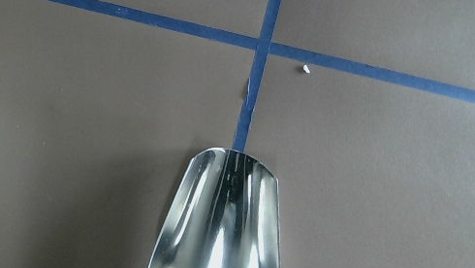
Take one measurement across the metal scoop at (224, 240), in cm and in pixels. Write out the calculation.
True size ≈ 9.6 cm
Opposite edges: (157, 240), (278, 240)
Size in the image = 278 − 157 = 121 px
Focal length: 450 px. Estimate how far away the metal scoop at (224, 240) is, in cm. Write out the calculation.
Distance = focal length × true size ÷ size in the image = 450 × 9.6 ÷ 121 = 35.7 cm
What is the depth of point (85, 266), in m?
0.368
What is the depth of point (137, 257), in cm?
36.8
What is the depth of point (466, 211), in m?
0.369
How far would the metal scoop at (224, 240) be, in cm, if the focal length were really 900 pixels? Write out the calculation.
Distance = focal length × true size ÷ size in the image = 900 × 9.6 ÷ 121 = 71.4 cm
